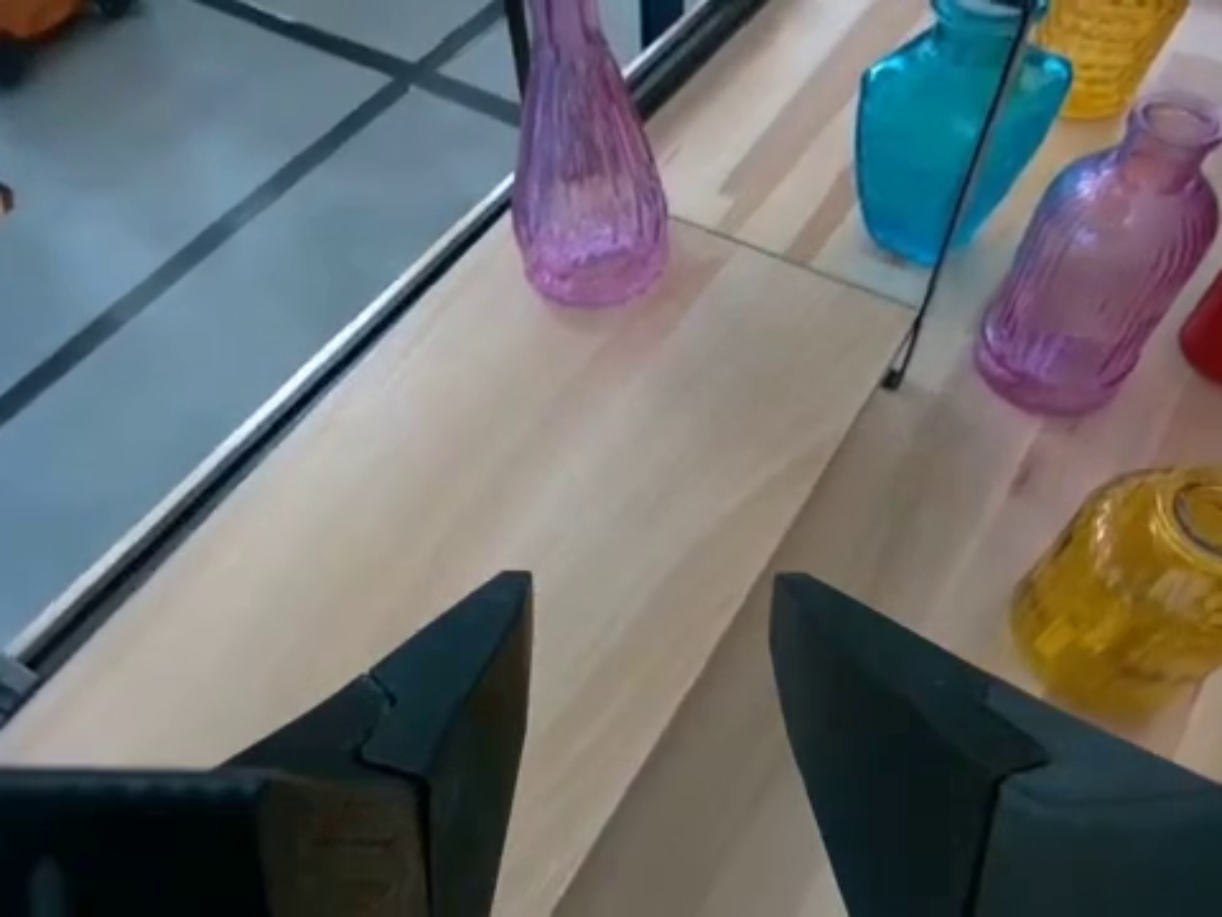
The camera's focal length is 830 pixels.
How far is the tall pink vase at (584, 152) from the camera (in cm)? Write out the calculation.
Physical size: about 5.2 cm
Endpoints: (520, 152), (650, 152)
Size in the image = 650 - 520 = 130 px
Depth = focal length * physical size / size in the image = 830 * 5.2 / 130 = 33.2 cm
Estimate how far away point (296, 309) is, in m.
1.657
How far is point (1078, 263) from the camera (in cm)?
31.3
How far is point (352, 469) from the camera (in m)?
0.335
